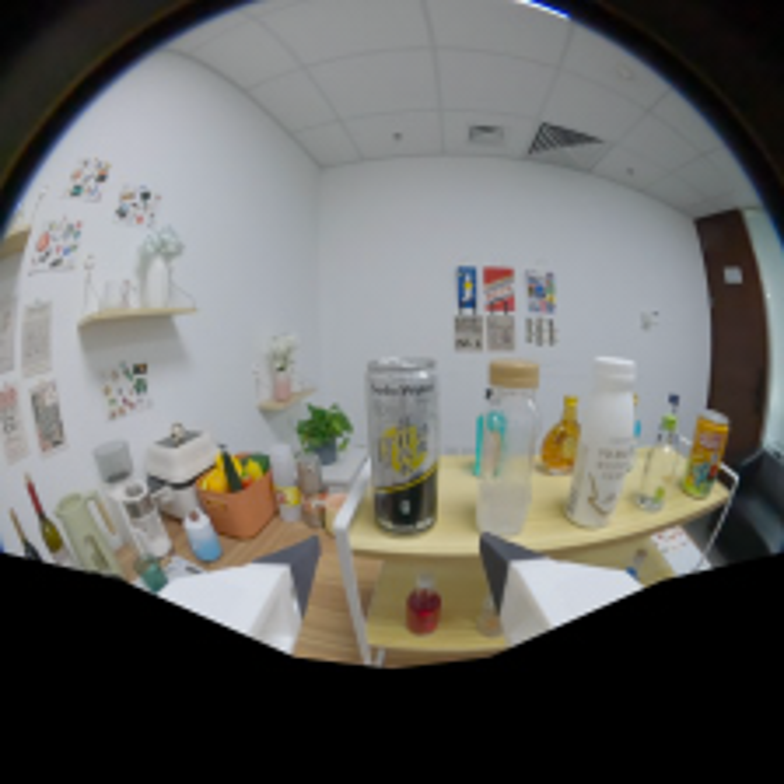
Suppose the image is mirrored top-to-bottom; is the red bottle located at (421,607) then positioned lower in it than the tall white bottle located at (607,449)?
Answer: no
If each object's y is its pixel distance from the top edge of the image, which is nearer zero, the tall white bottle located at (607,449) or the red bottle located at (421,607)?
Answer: the tall white bottle
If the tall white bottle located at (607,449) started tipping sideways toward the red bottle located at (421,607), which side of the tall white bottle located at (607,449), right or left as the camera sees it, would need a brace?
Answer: left
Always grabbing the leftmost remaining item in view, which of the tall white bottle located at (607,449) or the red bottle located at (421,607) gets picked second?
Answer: the tall white bottle
